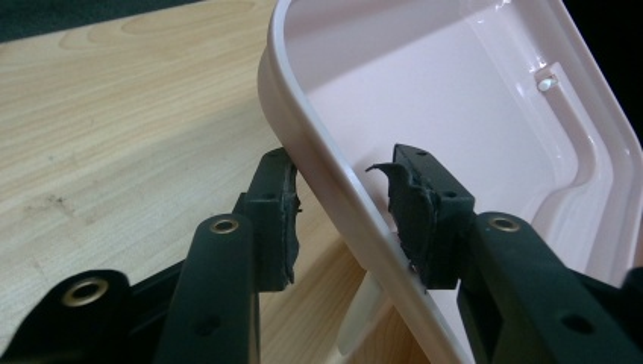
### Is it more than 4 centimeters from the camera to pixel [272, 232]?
yes

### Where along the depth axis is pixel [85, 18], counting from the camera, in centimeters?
~110.7 centimeters

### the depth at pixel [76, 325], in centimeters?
~5.2 centimeters

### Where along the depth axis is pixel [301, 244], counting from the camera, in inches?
~9.2 inches

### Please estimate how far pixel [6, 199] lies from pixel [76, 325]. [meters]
~0.189 meters

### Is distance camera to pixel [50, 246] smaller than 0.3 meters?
yes

